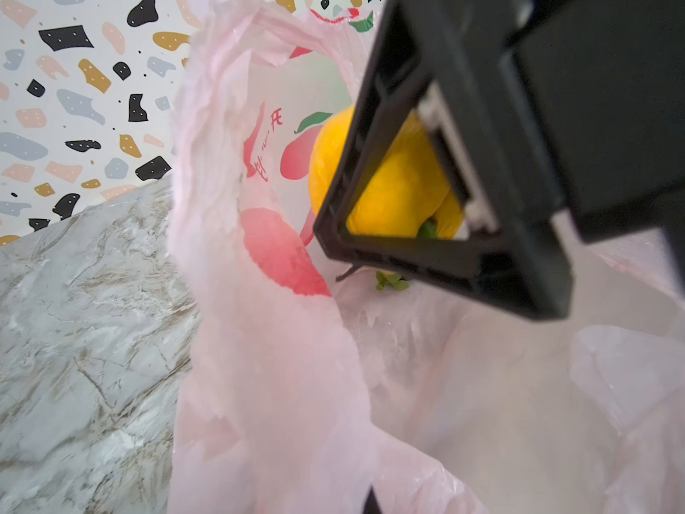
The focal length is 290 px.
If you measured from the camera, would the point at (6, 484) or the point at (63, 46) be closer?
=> the point at (6, 484)
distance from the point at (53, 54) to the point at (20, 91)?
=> around 2.6 in
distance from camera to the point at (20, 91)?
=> around 15.9 in
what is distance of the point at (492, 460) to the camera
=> around 8.7 in
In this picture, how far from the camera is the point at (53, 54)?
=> around 16.0 in
